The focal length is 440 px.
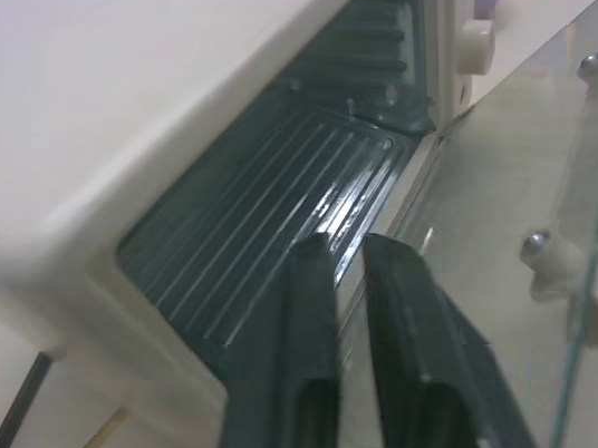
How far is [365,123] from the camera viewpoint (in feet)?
1.06

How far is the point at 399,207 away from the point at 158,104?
0.20 m

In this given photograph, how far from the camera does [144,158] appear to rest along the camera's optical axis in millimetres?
90

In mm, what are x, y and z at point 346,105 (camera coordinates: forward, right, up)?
(331, 36, 90)

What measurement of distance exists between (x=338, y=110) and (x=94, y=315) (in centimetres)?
27.1

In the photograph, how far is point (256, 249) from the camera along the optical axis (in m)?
0.27

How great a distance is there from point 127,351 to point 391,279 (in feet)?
0.25

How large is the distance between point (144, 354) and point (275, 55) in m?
0.09

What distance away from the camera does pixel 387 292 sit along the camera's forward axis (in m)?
0.07

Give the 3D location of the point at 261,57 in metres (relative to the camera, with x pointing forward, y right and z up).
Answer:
(0.111, -0.009, 0.042)

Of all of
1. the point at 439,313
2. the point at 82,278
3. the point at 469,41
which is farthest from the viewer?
the point at 469,41

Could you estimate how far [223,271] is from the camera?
262 mm

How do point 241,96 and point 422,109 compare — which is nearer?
point 241,96

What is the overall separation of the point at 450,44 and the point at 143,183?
23.1 cm

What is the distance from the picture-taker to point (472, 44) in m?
0.27

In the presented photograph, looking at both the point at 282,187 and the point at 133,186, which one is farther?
the point at 282,187

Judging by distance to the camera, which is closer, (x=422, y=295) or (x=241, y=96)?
(x=422, y=295)

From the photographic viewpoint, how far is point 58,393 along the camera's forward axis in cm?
28.5

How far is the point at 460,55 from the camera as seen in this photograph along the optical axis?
10.67 inches

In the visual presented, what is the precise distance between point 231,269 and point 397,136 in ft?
0.49

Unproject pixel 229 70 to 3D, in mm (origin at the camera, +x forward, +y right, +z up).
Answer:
(106, -17, 37)

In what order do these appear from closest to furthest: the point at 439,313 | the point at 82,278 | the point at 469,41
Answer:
the point at 439,313, the point at 82,278, the point at 469,41

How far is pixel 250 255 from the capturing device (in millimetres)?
267
